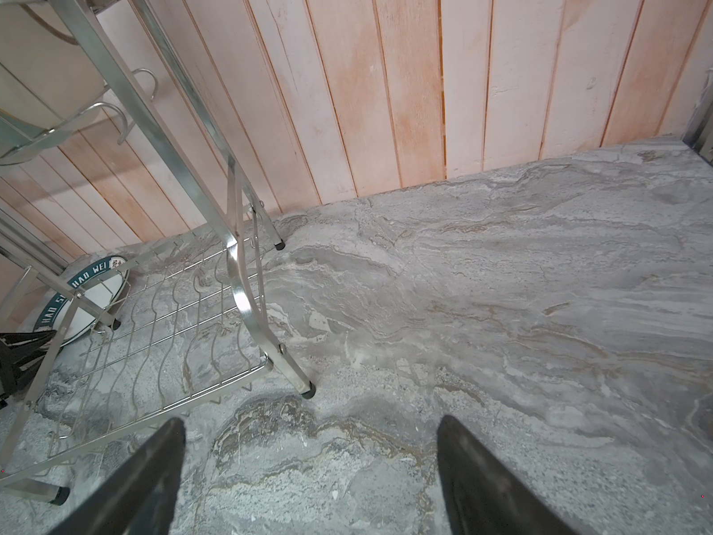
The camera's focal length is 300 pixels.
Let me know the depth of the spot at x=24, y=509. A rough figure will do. 31 cm
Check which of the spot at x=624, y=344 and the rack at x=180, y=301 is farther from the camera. the rack at x=180, y=301
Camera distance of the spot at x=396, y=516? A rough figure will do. 24 cm
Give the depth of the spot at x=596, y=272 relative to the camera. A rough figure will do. 33 cm
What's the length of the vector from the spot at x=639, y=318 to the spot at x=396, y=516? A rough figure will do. 26 cm
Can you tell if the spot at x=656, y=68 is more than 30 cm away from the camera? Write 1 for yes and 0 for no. 1
